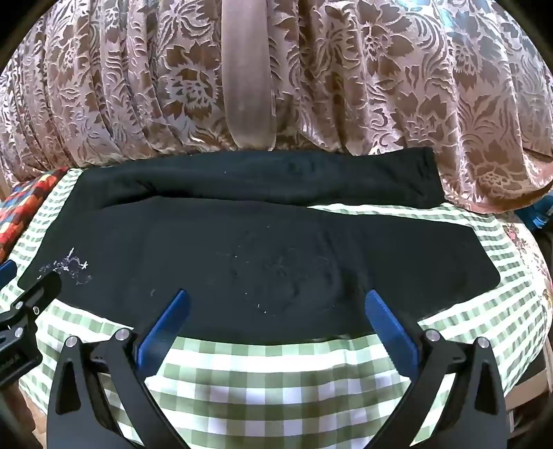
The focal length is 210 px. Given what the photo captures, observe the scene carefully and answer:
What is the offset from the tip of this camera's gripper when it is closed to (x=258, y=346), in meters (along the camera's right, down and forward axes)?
(-0.016, 0.064, 0.036)

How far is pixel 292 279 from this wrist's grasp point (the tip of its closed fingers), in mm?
85

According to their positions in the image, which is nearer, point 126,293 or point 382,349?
point 382,349

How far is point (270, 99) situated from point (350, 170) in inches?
8.35

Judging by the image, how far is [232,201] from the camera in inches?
11.55

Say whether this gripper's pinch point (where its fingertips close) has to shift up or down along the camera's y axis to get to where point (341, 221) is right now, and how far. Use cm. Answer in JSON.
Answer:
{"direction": "up", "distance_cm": 5.0}

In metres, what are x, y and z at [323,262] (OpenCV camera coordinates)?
(0.053, 0.035, 0.229)

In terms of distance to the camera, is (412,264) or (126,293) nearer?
(126,293)

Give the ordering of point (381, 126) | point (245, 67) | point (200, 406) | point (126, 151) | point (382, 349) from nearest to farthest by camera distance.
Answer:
point (200, 406) → point (382, 349) → point (245, 67) → point (381, 126) → point (126, 151)

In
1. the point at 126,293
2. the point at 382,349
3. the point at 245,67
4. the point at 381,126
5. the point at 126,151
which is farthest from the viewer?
the point at 126,151

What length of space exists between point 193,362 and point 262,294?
0.093 m

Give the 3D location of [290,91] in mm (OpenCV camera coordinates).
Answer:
(29, -271, 348)

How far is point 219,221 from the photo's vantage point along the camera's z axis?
26.5 centimetres

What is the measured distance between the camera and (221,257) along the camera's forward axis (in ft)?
0.747

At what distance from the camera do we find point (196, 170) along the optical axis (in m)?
0.319

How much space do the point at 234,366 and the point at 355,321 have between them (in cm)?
11.8

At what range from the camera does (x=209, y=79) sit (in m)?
0.336

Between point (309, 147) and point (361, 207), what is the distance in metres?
0.226

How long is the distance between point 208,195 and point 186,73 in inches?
10.86

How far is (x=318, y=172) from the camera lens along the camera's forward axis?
36.5 cm

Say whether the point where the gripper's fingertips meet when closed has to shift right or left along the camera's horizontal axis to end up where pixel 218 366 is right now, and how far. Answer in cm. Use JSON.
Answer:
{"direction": "left", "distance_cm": 4.9}

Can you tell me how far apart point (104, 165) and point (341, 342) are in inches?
27.58

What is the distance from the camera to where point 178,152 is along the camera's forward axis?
1.533 feet

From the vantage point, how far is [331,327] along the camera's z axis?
0.177 meters

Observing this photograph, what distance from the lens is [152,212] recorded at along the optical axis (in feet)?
0.898

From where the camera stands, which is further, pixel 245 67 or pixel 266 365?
pixel 245 67

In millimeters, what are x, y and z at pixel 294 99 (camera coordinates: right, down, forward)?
(39, -263, 365)
